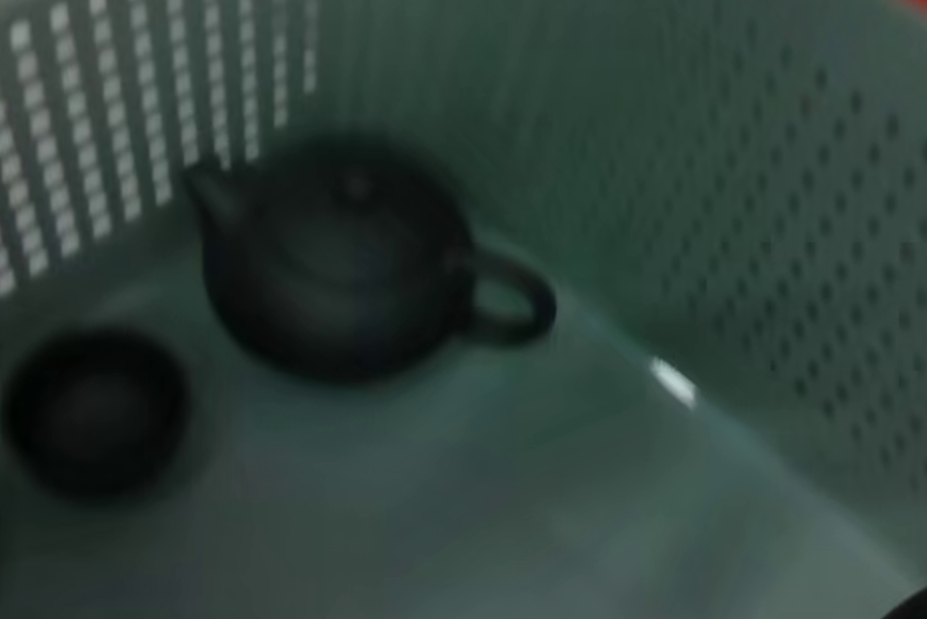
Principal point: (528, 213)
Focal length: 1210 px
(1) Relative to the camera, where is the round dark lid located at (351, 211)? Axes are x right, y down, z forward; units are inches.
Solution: [-2.0, 0.0, 13.6]
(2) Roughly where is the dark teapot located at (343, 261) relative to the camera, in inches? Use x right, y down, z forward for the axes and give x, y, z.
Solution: [-2.0, 0.5, 13.5]
